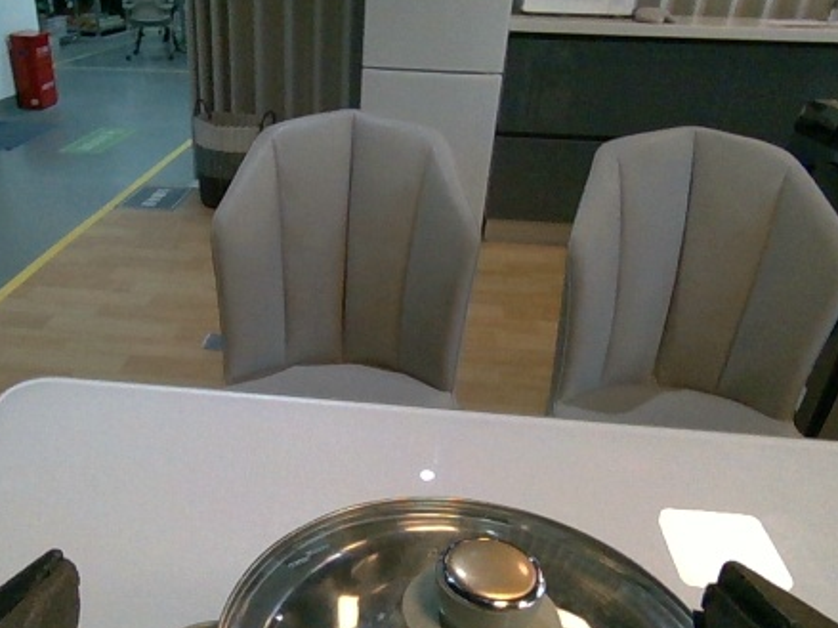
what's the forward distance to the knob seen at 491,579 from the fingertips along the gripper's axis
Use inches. About 6.6 inches.
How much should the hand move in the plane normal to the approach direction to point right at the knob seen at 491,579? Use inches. Right: 2.6 inches / down: 5.9 inches.
